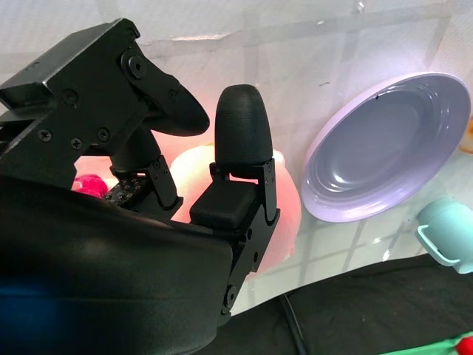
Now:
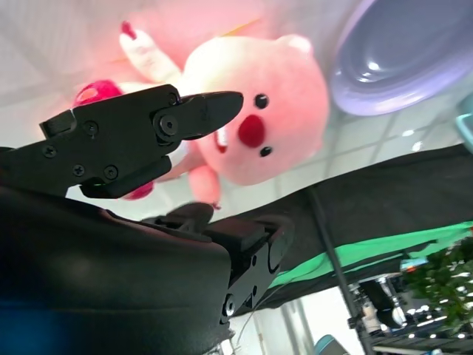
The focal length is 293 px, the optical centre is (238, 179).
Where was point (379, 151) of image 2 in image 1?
[351, 258]
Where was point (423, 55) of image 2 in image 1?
[379, 172]
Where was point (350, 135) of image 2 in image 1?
[322, 241]
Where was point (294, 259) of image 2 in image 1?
out of view
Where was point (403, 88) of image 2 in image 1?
[366, 198]
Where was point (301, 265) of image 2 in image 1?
out of view
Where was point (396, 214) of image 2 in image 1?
[376, 329]
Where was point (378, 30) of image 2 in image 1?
[339, 149]
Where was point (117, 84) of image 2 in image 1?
[102, 179]
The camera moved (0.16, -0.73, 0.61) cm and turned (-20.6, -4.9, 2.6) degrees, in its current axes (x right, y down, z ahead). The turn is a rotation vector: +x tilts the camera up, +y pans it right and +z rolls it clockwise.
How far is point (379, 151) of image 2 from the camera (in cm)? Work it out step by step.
Match in image 1: (351, 258)
Lens distortion: small
Without the rotation = (351, 258) rotated by (20.6, 4.9, -2.6) degrees = (379, 146)
Disparity in y = 146 - 151 = -5 px, too small to triangulate
Depth ~ 50.7 cm
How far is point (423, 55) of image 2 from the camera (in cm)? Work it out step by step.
Match in image 1: (379, 172)
Lens distortion: small
Without the rotation = (379, 172) rotated by (20.6, 4.9, -2.6) degrees = (422, 49)
Disparity in y = 49 - 55 = -6 px, too small to triangulate
Depth ~ 31.2 cm
